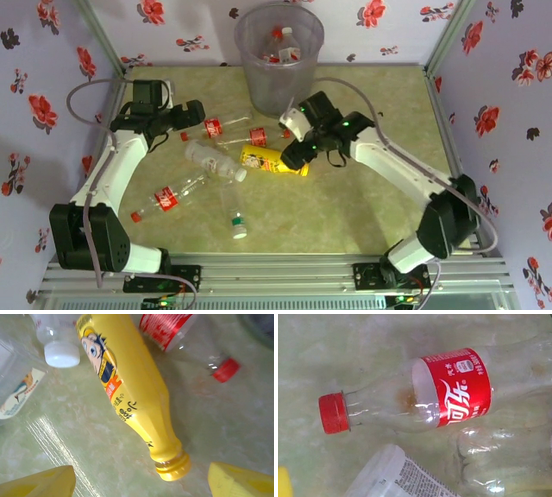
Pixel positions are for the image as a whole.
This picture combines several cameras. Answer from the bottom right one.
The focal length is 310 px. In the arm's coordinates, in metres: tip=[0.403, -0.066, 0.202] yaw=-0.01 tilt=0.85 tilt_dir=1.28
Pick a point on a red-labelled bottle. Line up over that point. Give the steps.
Red-labelled bottle: at (455, 387)
Where the gripper would land: (387, 462)
Gap right in the image ~ 0.047 m
Gap up in the image ~ 0.055 m
Image right, in the arm's axes = (cos(yaw), sin(yaw)) = (cos(-0.01), sin(-0.01)) = (1.000, -0.010)
Image up, in the arm's axes = (-sin(yaw), cos(yaw)) = (0.010, 1.000)
Move = gap right * image right + gap up * image up = 0.047 * (1.000, -0.010) + 0.055 * (0.010, 1.000) = (0.048, 0.055) m
Goal = tip + move = (0.403, -0.066) + (0.048, 0.055) = (0.451, -0.011) m
Length of the move = sqrt(0.048**2 + 0.055**2) = 0.073 m
Lined up to begin with (within 0.02 m)? 0.073 >= 0.02, so no
